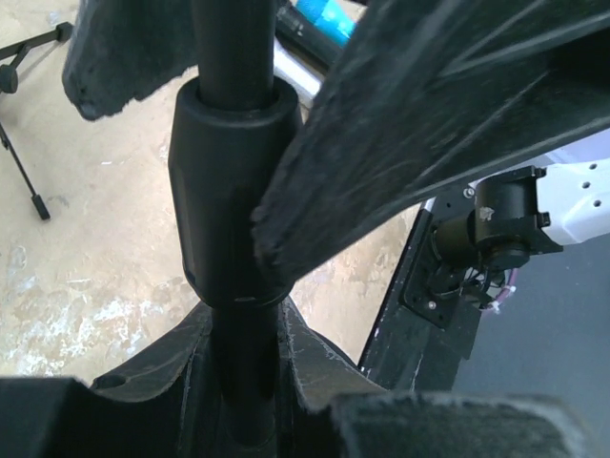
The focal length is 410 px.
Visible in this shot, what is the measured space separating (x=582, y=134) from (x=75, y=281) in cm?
36.7

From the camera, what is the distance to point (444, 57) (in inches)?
2.06

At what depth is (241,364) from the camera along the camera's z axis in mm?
96

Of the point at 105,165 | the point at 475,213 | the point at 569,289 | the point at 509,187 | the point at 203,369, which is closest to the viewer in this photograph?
the point at 203,369

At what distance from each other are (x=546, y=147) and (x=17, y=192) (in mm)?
394

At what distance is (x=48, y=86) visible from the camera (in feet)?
1.219

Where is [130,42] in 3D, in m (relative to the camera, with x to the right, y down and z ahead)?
(-0.039, -0.042, 0.089)

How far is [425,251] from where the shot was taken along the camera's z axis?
504 mm

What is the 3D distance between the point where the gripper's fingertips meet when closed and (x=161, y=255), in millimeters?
258

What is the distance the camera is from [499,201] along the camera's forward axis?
1.358ft

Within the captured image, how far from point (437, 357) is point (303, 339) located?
42.4 cm

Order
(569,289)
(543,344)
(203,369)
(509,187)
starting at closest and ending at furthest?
(203,369) < (509,187) < (543,344) < (569,289)

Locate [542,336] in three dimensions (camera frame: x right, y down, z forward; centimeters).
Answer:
(31.1, 14.1, 55.8)

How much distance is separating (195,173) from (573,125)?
67mm

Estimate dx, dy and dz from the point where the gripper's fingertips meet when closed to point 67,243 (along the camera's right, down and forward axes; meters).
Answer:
(-0.190, -0.013, 0.197)

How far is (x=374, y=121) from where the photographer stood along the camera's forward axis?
51 millimetres

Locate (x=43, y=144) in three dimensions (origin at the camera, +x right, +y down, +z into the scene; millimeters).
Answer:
(-240, -77, 356)

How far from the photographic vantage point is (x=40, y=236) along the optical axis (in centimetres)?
33.6

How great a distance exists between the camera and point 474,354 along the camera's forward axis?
50.1 cm

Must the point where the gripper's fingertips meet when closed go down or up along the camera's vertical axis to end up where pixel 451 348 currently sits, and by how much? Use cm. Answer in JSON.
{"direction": "down", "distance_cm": 11.4}

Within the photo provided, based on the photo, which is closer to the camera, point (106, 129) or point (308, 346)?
point (308, 346)

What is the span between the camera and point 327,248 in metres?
0.068

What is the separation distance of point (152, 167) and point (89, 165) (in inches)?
2.26

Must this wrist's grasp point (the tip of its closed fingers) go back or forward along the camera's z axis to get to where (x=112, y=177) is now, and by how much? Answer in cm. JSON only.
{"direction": "forward", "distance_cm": 22.9}

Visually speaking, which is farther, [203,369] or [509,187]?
[509,187]

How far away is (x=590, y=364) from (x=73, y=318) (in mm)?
645

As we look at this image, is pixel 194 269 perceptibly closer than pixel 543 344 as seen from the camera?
Yes
